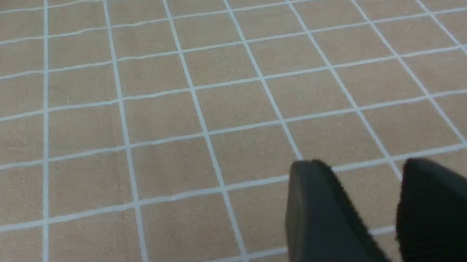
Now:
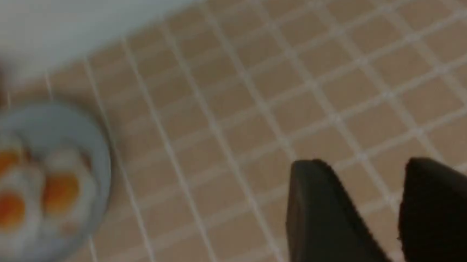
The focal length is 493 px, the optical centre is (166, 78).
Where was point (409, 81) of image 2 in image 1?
[315, 3]
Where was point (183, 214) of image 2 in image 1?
[30, 59]
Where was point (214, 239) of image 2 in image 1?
[54, 84]
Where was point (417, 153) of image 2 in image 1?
[304, 53]
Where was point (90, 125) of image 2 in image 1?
out of view
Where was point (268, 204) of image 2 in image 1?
[129, 66]
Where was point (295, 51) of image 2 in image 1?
out of view
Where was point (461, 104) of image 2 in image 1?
[361, 27]
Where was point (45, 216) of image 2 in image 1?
out of view
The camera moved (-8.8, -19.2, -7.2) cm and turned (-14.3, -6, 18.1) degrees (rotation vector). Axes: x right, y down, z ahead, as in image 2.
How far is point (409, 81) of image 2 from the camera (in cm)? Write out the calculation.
In image 1: (315, 3)
Lens distortion: small
With the camera's turn undone = (315, 3) rotated by (14.3, 6, -18.1) degrees = (333, -193)
Shift in y = -193 - 81 = -274 px
Pixels from centre = -193 - 78 = -271 px
Depth = (focal length * move down - pixels from centre * move ahead) / shift = (493 * (-19.2) - (-271) * (-7.2)) / (-274) = (-9465.6 - 1951.2) / (-274) = -11416.8 / (-274) = 41.7 cm
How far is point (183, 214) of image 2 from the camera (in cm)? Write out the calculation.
In image 1: (30, 59)
Lens distortion: small
With the camera's turn undone = (30, 59) rotated by (14.3, 6, -18.1) degrees = (62, -28)
Shift in y = -28 - 214 = -242 px
Pixels from centre = -28 - 78 = -106 px
Depth = (focal length * move down - pixels from centre * move ahead) / shift = (493 * (-19.2) - (-106) * (-7.2)) / (-242) = (-9465.6 - 763.2) / (-242) = -10228.8 / (-242) = 42.3 cm
